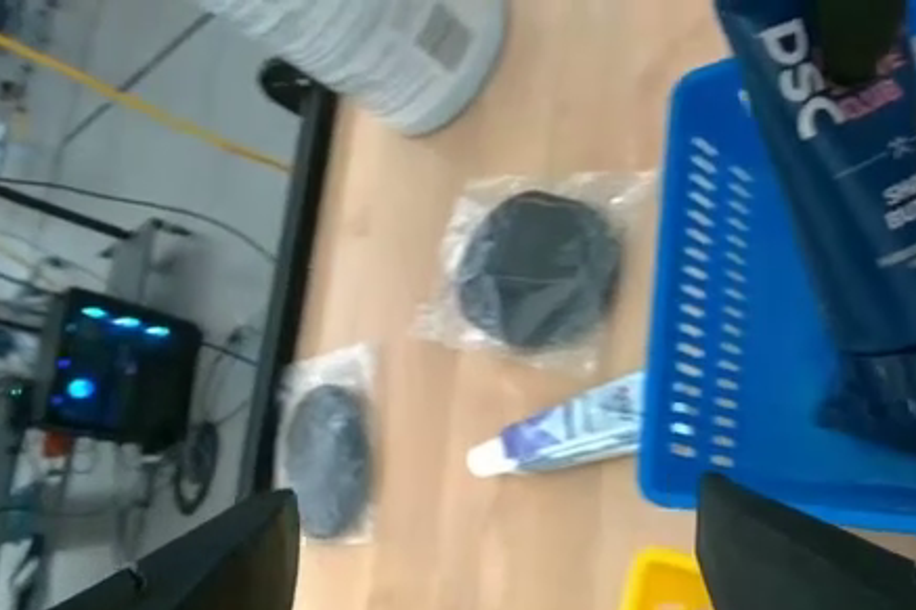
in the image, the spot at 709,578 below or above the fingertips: Below.
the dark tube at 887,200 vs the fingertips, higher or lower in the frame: Higher.
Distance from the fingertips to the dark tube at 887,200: 12 centimetres.
